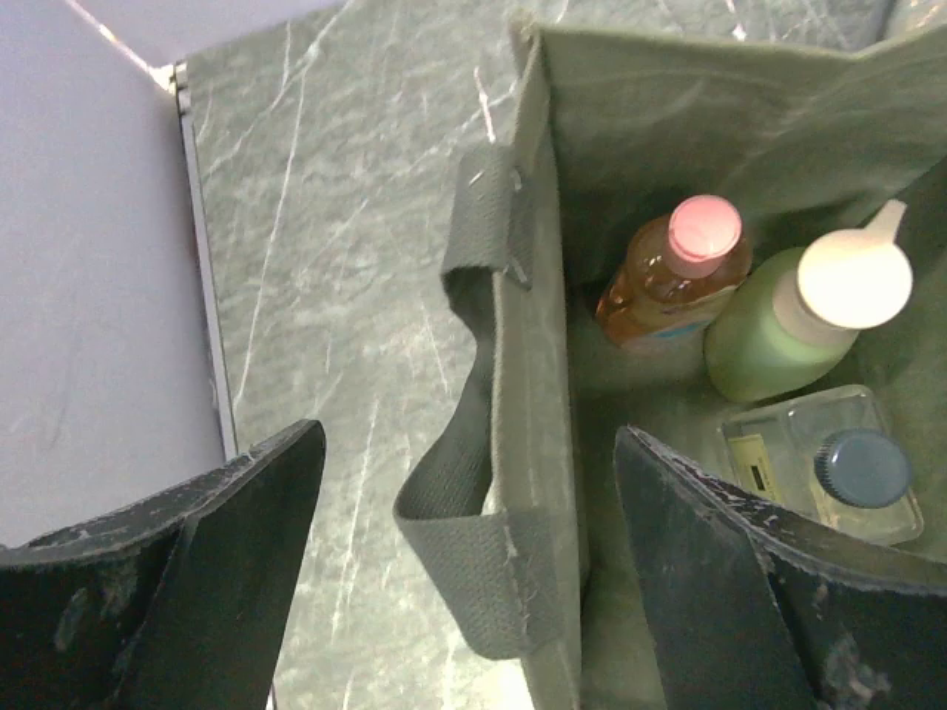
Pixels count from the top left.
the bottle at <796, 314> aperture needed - 63 mm.
